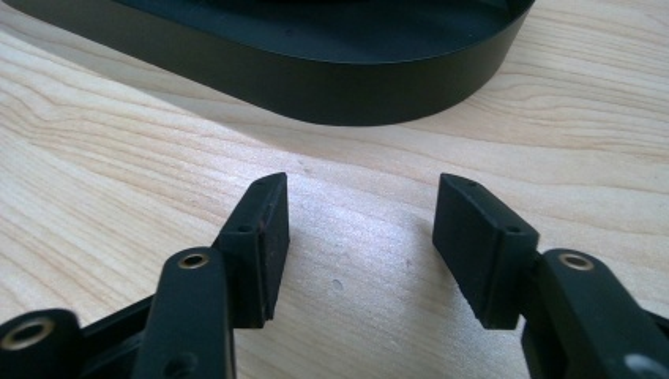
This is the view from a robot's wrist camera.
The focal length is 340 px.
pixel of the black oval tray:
(x=332, y=78)
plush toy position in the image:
not visible
